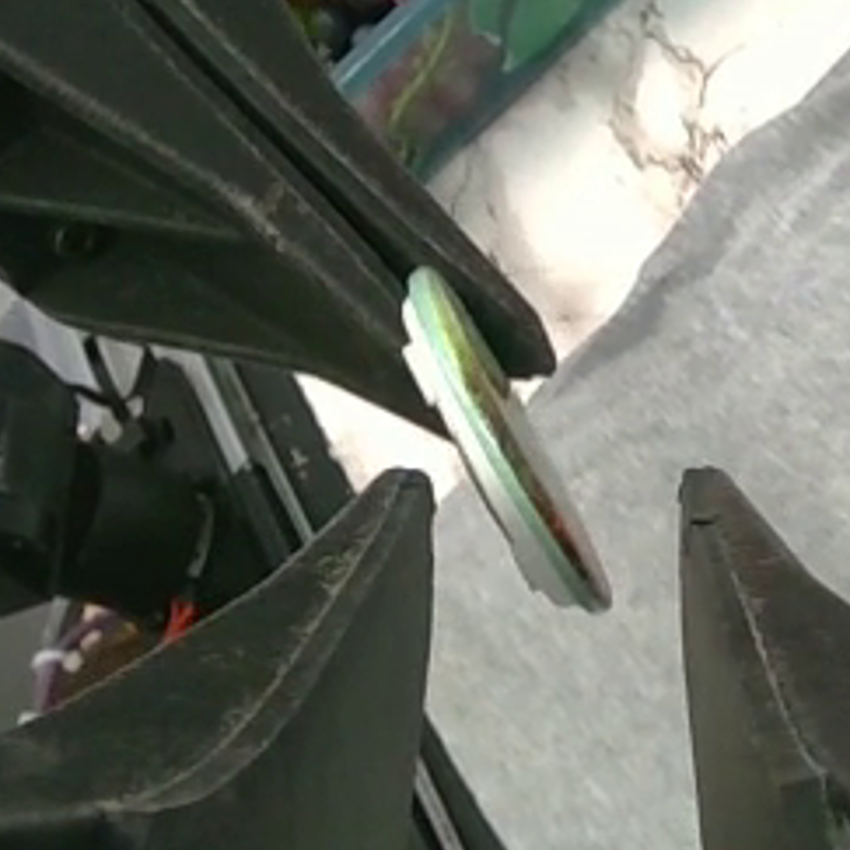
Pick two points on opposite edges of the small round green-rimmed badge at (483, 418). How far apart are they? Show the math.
Actual size ≈ 4.2 cm
Edges: (409, 283), (587, 609)
Size in pixels = √((587 - 409)² + (609 - 283)²) = 371 px
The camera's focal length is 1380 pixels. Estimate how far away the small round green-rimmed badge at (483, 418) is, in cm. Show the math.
Distance = focal length × actual size / size in pixels = 1380 × 4.2 / 371 = 15.6 cm
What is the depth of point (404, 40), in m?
0.487
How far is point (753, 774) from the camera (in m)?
0.075
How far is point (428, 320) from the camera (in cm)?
15.3
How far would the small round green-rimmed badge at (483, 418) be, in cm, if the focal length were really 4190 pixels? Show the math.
Distance = focal length × actual size / size in pixels = 4190 × 4.2 / 371 = 47.4 cm
